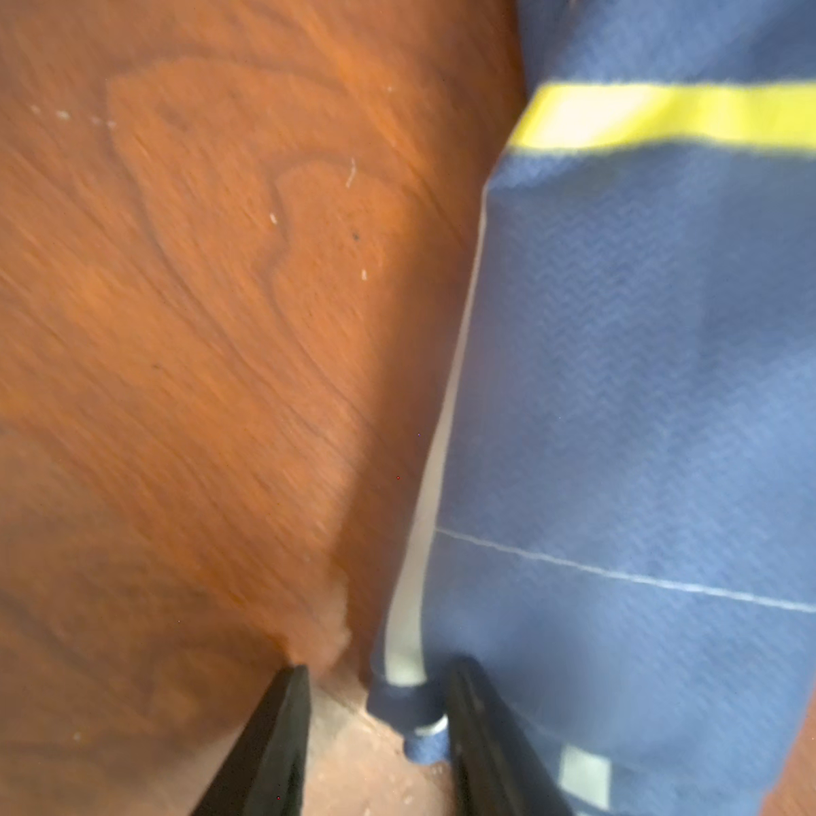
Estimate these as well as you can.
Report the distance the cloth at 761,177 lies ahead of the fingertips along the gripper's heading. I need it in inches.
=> The cloth at 761,177: 0.8 inches.
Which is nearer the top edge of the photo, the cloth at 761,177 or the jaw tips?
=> The cloth at 761,177 is nearer the top of the photo than the jaw tips.
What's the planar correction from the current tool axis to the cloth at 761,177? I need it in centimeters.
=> Move 6.2 centimeters to the right and 8.7 centimeters up.
